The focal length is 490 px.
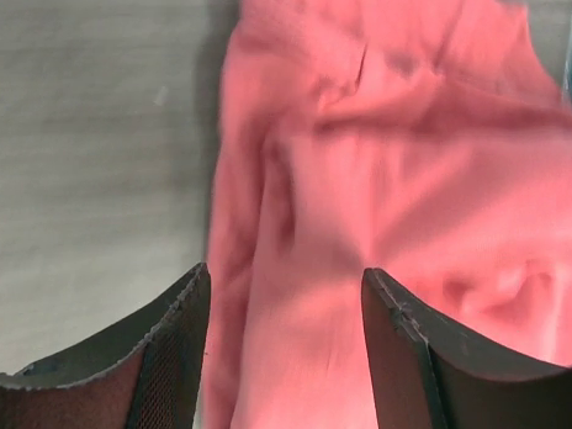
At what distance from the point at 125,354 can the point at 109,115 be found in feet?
0.329

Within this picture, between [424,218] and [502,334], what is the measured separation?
0.185 ft

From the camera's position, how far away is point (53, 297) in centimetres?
17.4

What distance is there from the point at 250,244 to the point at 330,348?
0.045 m

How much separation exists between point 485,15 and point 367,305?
0.127m

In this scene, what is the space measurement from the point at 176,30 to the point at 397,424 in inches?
5.24

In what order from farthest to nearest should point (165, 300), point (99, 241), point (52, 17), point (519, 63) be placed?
point (519, 63) > point (99, 241) > point (52, 17) > point (165, 300)

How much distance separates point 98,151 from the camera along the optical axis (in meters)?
0.163

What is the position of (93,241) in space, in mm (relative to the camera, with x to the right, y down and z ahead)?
(-68, 9, 172)

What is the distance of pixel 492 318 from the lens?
0.579ft

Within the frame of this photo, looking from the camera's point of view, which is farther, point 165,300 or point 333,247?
point 333,247

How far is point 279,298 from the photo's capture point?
162 millimetres

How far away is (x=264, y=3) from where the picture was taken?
158mm

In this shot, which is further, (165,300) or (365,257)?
(365,257)

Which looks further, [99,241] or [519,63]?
[519,63]

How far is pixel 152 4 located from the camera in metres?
0.154

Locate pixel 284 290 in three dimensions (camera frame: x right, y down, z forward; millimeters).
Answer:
(-1, 25, 162)

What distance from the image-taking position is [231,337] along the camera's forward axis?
0.574ft

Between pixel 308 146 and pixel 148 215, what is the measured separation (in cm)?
6.3

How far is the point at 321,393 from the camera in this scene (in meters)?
0.169

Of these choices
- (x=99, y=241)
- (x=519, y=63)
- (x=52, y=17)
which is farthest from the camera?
(x=519, y=63)

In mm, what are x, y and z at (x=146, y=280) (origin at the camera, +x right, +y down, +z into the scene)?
(-52, 25, 183)

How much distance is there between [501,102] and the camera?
191 millimetres
